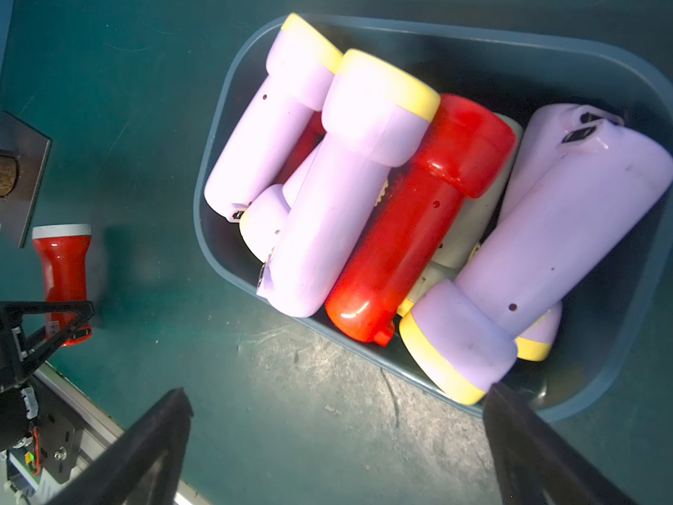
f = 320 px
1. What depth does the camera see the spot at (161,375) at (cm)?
Seen from the camera, the spot at (161,375) lies at a depth of 31.7 cm.
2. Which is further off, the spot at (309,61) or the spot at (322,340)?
Between the spot at (309,61) and the spot at (322,340), the object deeper in the scene is the spot at (322,340).
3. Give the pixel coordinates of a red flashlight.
(418,225)
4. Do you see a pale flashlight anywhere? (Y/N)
Y
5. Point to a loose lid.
I can't answer that: there isn't a loose lid in the photo.
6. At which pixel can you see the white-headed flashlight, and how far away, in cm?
(61,275), 31.7 cm
